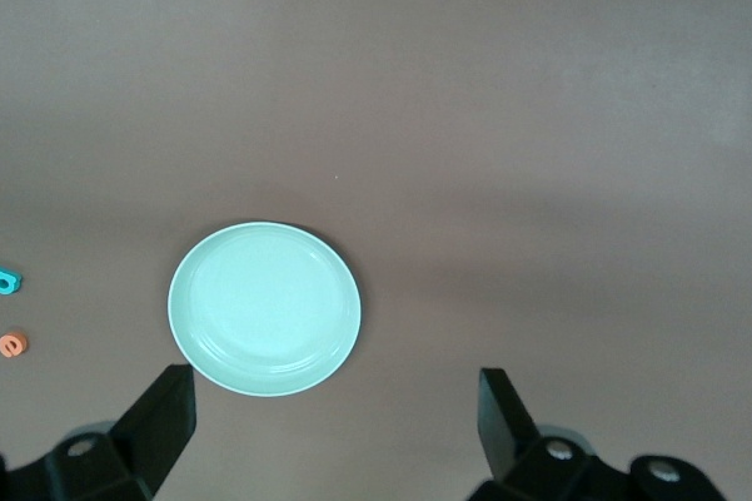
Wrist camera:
side shift to align with the plate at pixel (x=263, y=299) (millimeters): left by 104
